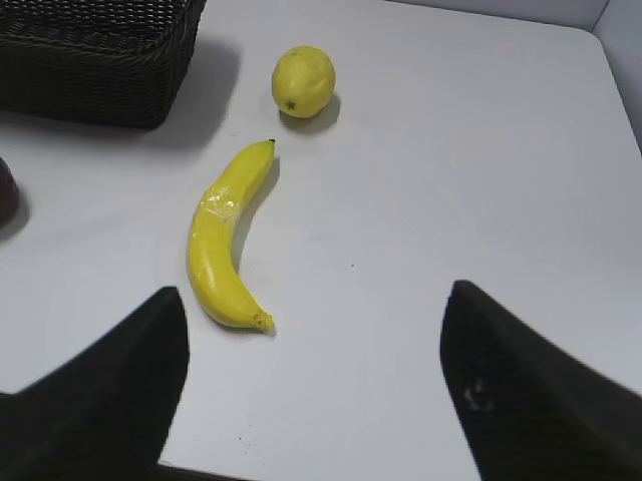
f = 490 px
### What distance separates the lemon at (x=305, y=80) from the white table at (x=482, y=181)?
18.5 cm.

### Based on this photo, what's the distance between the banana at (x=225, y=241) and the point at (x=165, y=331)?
27.5 cm.

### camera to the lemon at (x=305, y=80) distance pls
45.4 cm.

